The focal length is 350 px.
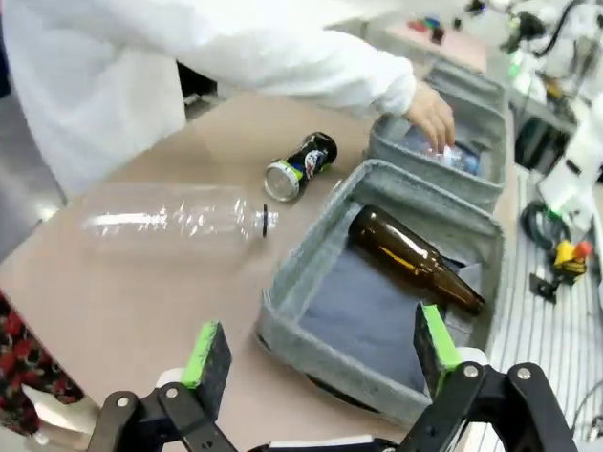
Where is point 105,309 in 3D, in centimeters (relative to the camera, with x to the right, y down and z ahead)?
(-22.3, 9.4, 34.2)

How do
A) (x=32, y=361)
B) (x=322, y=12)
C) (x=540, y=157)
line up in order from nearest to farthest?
1. (x=32, y=361)
2. (x=322, y=12)
3. (x=540, y=157)

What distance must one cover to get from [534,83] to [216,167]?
1980mm

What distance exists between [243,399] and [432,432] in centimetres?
27.9

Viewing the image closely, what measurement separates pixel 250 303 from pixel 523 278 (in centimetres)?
61.2

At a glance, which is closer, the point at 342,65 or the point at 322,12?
the point at 342,65

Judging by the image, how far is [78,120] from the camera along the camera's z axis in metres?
0.45

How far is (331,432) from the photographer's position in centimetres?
29.6

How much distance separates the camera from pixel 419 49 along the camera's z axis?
170.8 cm

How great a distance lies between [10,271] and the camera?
34.2 centimetres

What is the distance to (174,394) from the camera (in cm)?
9.0

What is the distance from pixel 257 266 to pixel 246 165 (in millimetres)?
194

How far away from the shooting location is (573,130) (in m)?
1.46

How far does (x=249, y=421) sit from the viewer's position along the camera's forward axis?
0.29m

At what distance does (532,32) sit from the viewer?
69.6 centimetres

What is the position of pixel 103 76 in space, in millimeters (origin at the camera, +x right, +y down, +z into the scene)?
(-301, -228, 434)

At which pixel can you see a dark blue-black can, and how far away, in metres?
(300, 166), 0.484 metres

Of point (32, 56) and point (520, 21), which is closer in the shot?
point (32, 56)
